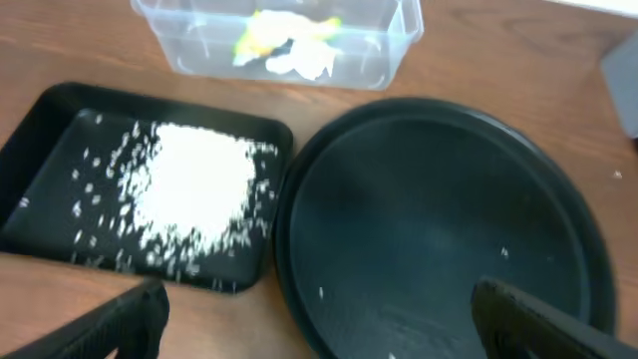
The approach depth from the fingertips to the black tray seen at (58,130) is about 10.8in.
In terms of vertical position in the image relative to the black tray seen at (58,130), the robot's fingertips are further down.
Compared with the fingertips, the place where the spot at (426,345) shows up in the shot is lower.
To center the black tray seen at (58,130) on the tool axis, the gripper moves 11.6in left and 1.4in down.
